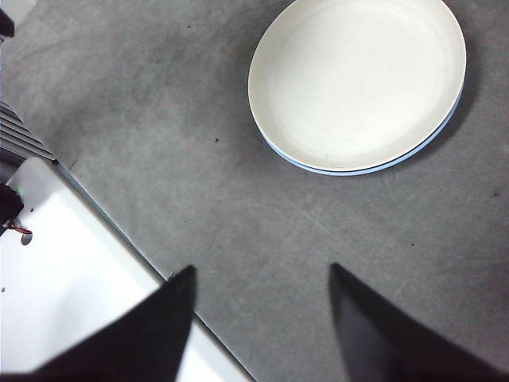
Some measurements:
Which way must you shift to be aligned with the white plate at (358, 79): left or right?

right

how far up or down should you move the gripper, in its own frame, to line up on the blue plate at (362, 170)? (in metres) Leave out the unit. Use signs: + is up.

-0.029

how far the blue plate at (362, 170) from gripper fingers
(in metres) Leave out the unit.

0.225

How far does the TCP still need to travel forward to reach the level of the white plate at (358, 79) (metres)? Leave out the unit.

0.277

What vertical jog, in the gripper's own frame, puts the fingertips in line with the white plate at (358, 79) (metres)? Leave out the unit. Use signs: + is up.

0.044

